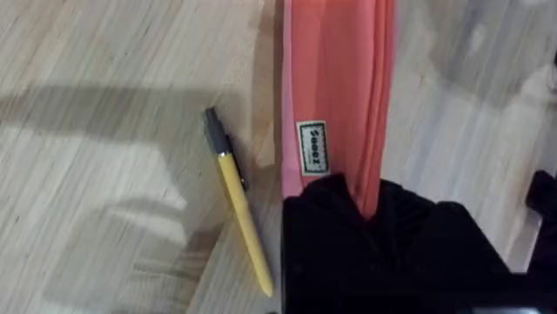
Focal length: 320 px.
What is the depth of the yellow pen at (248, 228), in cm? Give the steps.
Real size: about 14.6 cm
Edges: (210, 108), (270, 295)
Size in pixels = sqrt((270 - 210)^2 + (295 - 108)^2) = 196 px
Depth = focal length * real size / size in pixels = 320 * 14.6 / 196 = 23.8 cm
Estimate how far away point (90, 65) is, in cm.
19.7
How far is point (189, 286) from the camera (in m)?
0.223
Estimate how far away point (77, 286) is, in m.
0.198
